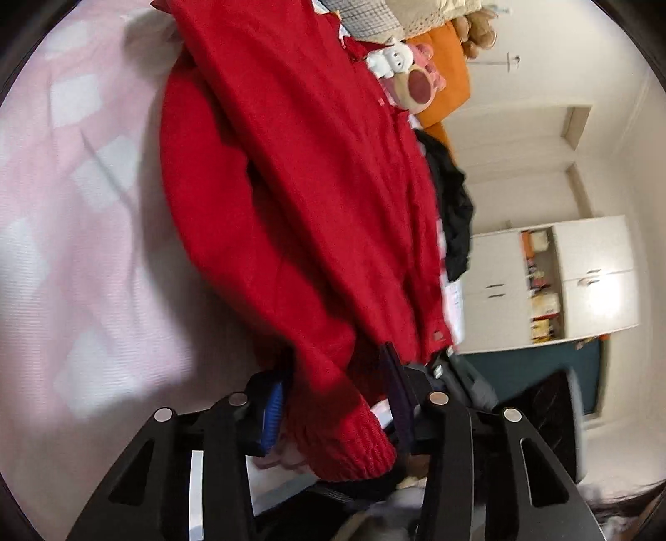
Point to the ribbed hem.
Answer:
[354,449]

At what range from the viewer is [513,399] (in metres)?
0.121

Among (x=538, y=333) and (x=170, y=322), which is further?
(x=538, y=333)

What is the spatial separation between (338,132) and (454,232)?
759 mm

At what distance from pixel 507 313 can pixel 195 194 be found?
220.0 cm

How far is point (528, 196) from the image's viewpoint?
1939 millimetres

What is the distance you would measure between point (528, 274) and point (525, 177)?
1.136 m

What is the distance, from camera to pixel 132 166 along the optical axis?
0.088 m

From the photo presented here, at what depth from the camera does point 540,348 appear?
1.600 m

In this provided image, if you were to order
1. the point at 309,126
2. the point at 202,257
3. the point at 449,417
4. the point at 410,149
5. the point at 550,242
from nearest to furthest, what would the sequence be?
the point at 449,417
the point at 202,257
the point at 309,126
the point at 410,149
the point at 550,242

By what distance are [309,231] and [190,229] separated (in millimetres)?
63

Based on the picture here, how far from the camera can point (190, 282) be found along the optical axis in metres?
0.117

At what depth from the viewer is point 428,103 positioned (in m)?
0.777

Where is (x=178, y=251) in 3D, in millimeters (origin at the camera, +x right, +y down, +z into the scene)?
(-80, -18, 112)

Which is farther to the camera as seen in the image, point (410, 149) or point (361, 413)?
point (410, 149)

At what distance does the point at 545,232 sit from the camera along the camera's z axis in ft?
5.224

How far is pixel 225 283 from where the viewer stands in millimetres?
98

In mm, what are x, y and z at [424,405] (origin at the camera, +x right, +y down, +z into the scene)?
(30, 39, 76)
